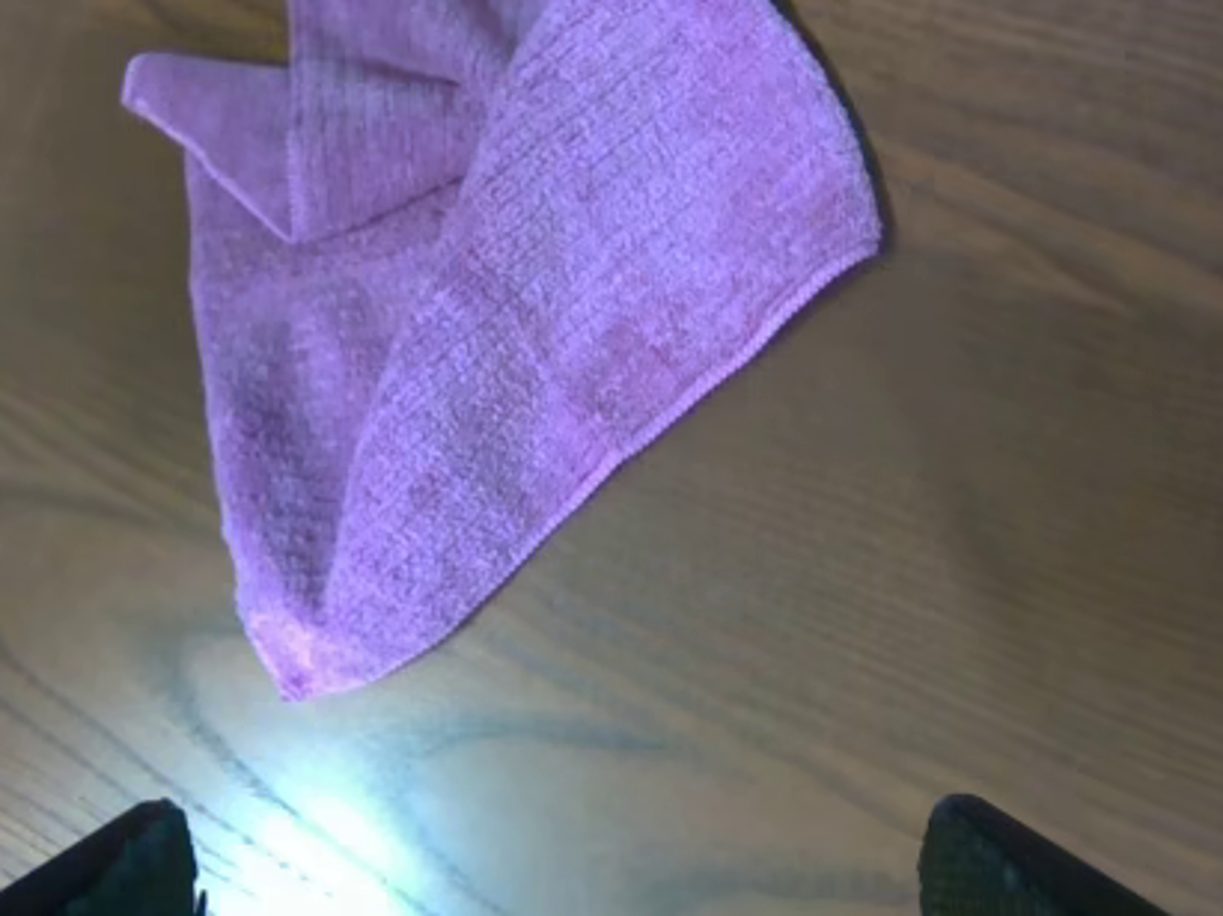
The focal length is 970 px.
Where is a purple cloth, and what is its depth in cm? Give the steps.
Position in the image: (531, 197)
Opposite edges: (203, 365), (877, 214)
Apparent size = sqrt((877 - 203)^2 + (365 - 214)^2) = 691 px
Real size: about 23.8 cm
Distance from the camera = focal length * real size / apparent size = 970 * 23.8 / 691 = 33.4 cm
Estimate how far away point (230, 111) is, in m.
0.354
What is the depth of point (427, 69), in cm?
34.0
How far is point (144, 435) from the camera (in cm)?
35.4
